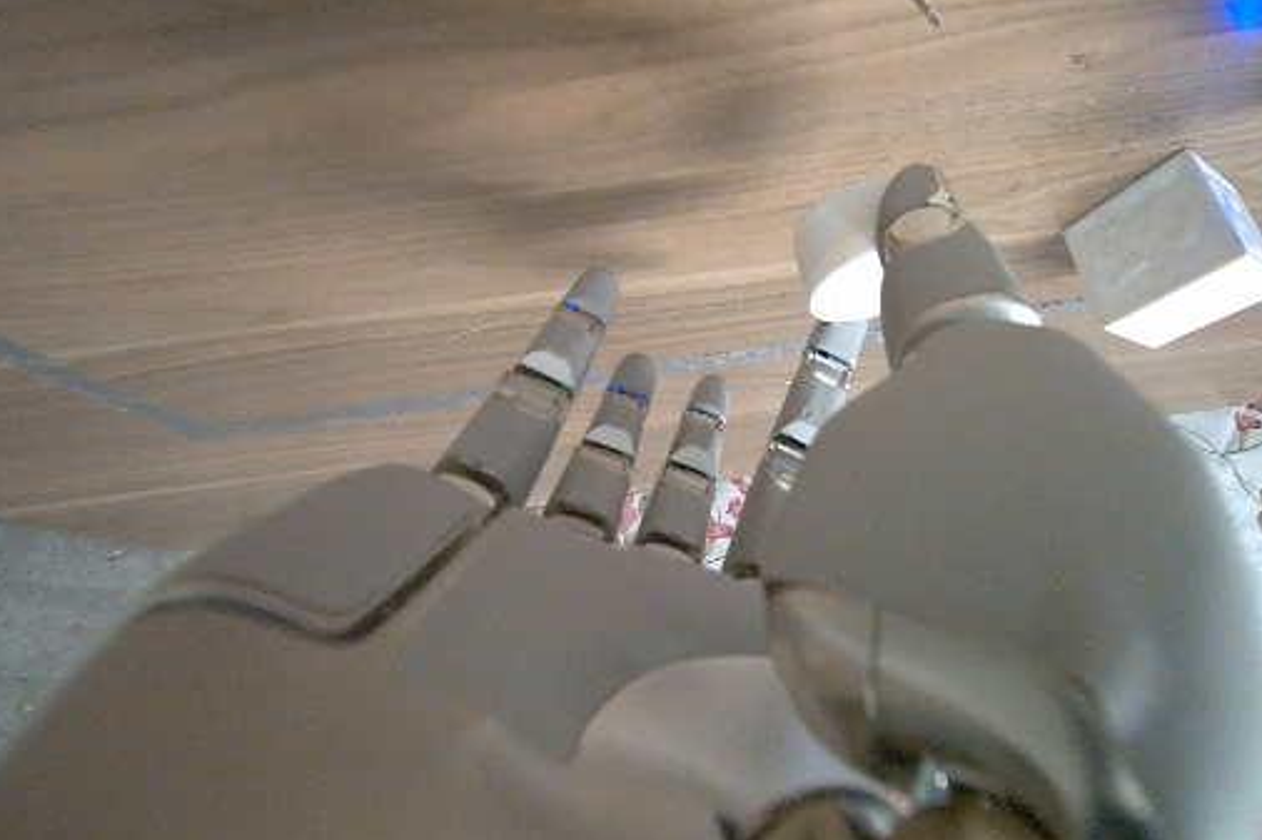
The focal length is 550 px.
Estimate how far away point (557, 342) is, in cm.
13.9
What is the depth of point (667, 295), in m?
0.274
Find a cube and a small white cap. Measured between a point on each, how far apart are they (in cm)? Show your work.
Cube: at (1173, 260), depth ≈ 23.2 cm
Small white cap: at (836, 238), depth ≈ 13.2 cm
Offset in the image plane ≈ 16.4 cm
Depth offset = 23.2 − 13.2 = 10.0 cm
Total distance = √(offset in the image plane² + depth offset²) = √(16.4² + 10.0²) = 19.2 cm
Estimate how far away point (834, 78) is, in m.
0.181
